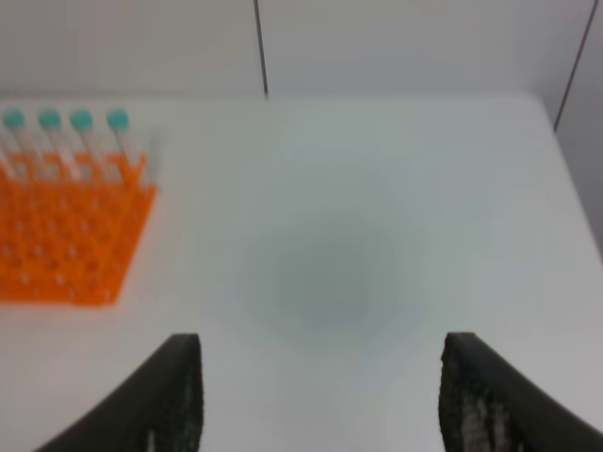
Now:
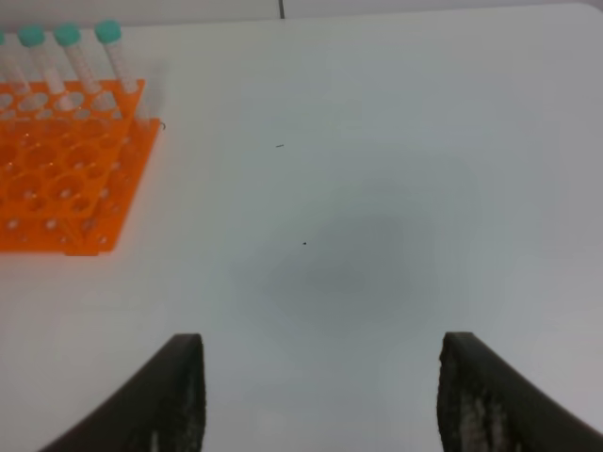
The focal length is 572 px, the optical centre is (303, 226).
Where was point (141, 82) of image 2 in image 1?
[143, 157]
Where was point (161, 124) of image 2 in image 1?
[158, 188]
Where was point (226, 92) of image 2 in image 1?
[215, 162]
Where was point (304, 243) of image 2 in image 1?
[279, 300]
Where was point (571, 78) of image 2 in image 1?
[509, 161]
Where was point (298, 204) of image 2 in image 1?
[274, 266]
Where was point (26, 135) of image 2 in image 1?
[41, 200]
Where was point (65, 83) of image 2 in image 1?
[76, 157]
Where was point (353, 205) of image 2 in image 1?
[322, 268]
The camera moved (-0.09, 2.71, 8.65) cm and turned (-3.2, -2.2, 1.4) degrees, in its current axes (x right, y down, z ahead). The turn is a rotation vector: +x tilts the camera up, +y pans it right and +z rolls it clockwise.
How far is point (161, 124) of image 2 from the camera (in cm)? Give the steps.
Same point in image 1: (158, 188)
Lens distortion: small
Corrected for the turn = (158, 188) rotated by (3.2, 2.2, -1.4) degrees = (179, 160)
Parallax in y = 160 - 124 = 36 px
Pixels from centre = 160 - 226 = -66 px
Depth = (focal length * move down - pixels from centre * move ahead) / parallax = (572 * 2.71 - (-66) * 8.65) / 36 = (1550.12 - (-570.9)) / 36 = 2121.02 / 36 = 58.9 cm
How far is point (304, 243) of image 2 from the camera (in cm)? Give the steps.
Same point in image 1: (279, 300)
Lens distortion: small
Corrected for the turn = (279, 300) rotated by (3.2, 2.2, -1.4) degrees = (302, 268)
Parallax in y = 268 - 243 = 25 px
Pixels from centre = 268 - 226 = 42 px
Depth = (focal length * move down - pixels from centre * move ahead) / parallax = (572 * 2.71 - 42 * 8.65) / 25 = (1550.12 - 363.3) / 25 = 1186.82 / 25 = 47.5 cm
